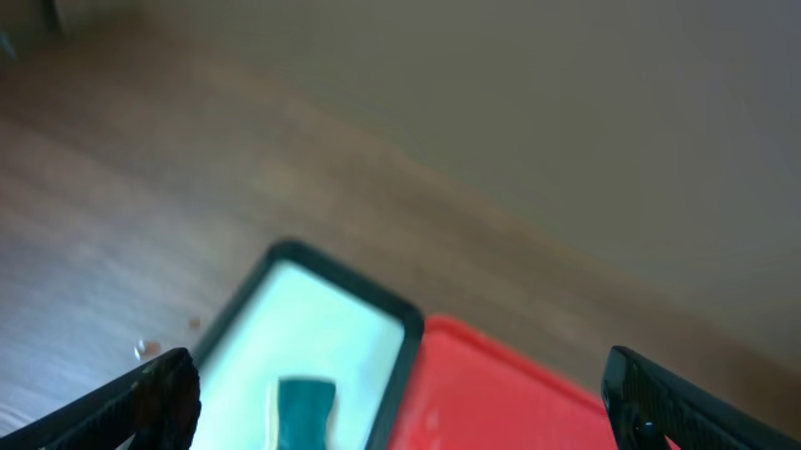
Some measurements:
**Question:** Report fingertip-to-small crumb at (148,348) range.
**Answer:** About 0.352 m from the small crumb at (148,348).

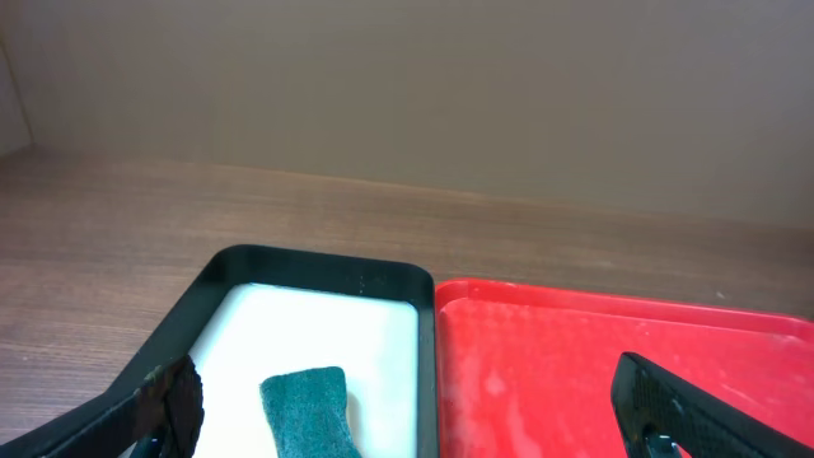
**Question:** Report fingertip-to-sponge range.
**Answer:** About 0.176 m from the sponge.

